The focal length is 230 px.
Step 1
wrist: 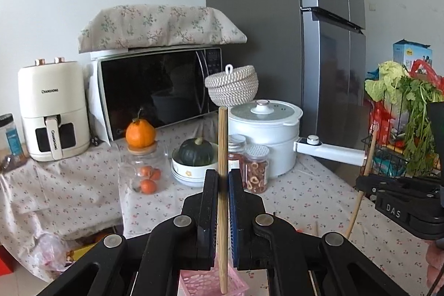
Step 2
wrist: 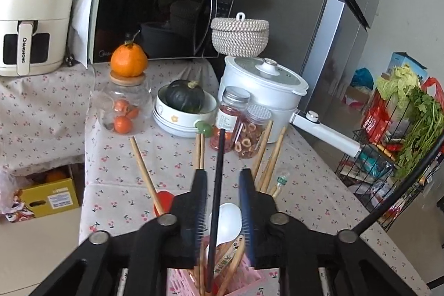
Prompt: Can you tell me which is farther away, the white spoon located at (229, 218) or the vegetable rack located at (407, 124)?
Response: vegetable rack

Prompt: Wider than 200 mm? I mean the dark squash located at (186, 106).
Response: No.

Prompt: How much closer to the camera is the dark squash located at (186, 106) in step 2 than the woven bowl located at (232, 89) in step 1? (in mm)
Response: 153

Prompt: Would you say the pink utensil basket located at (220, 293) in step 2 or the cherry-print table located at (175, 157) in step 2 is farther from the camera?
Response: cherry-print table

